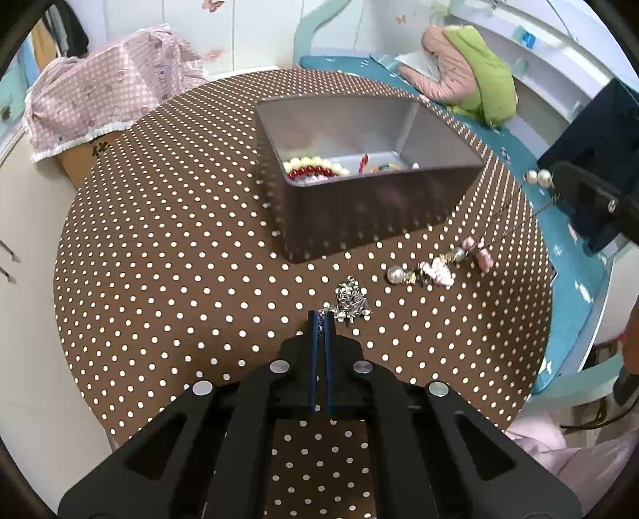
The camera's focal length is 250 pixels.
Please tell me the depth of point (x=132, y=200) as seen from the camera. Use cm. 17.0 cm.
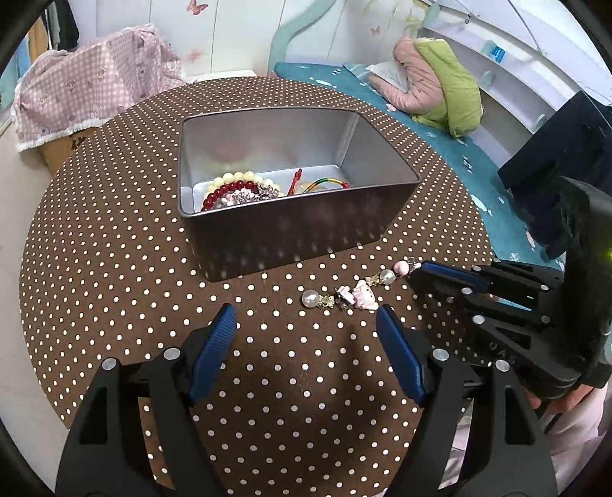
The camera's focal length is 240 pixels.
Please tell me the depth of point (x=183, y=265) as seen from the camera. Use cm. 14.6 cm.
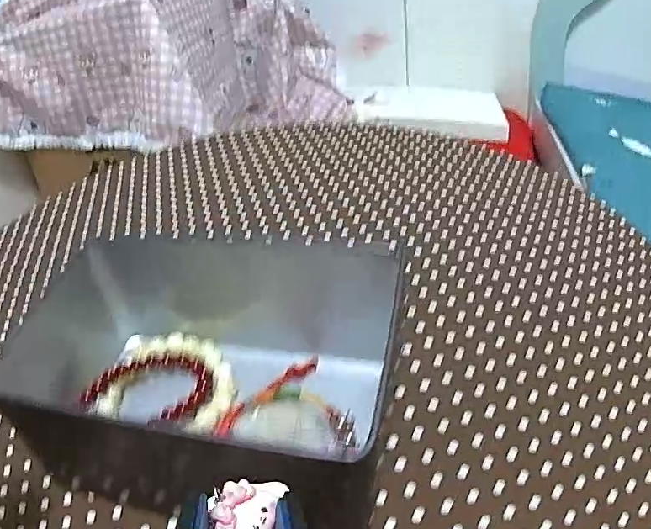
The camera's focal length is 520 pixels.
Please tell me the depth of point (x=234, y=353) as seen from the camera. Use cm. 24.8 cm.
